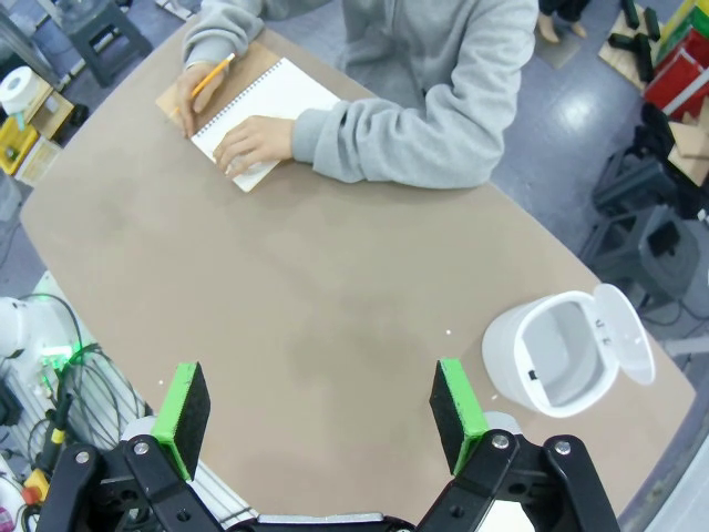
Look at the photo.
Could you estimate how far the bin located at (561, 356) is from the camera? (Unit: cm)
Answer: 52.3 cm
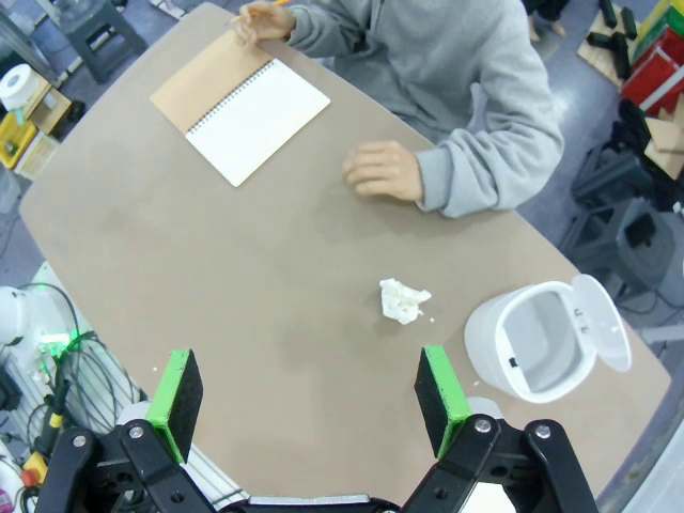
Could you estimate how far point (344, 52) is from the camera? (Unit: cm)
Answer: 74.1 cm
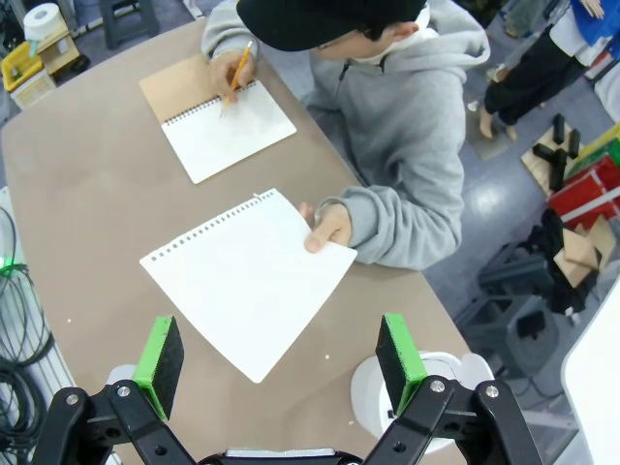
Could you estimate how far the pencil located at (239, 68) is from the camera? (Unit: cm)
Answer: 56.2 cm
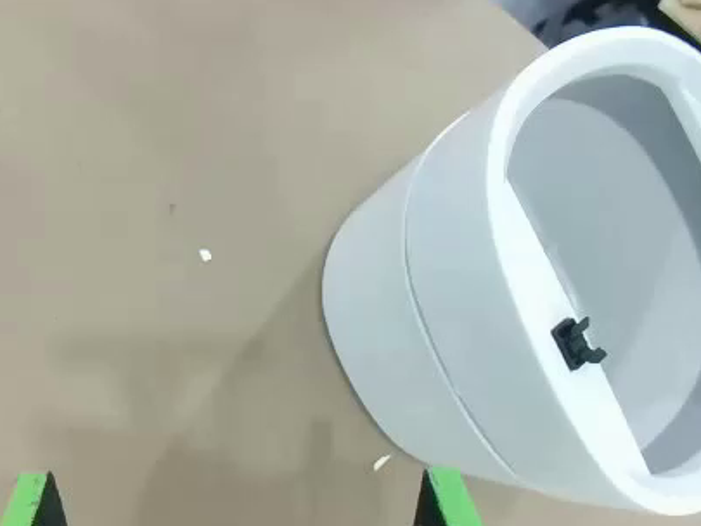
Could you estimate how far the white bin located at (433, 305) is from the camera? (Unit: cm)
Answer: 17.0 cm
